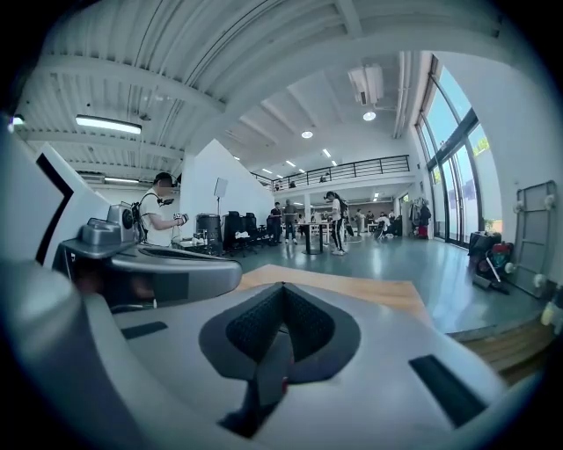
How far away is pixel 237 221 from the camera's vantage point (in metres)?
3.399

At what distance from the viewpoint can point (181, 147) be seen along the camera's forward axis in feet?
7.694

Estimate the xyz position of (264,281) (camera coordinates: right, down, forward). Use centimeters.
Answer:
(-11.5, 35.2, 73.0)

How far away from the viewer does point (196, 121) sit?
172.3cm

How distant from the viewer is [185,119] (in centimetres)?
159.4

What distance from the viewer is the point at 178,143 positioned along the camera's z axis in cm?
219.8

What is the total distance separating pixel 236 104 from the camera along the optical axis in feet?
4.471

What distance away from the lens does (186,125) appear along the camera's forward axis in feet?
5.702

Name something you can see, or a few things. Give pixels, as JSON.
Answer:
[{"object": "hall", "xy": [334, 225]}]

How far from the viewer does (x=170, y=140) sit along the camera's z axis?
201.6cm

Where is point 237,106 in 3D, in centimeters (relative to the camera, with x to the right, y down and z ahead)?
(-61.1, -151.6, 138.2)
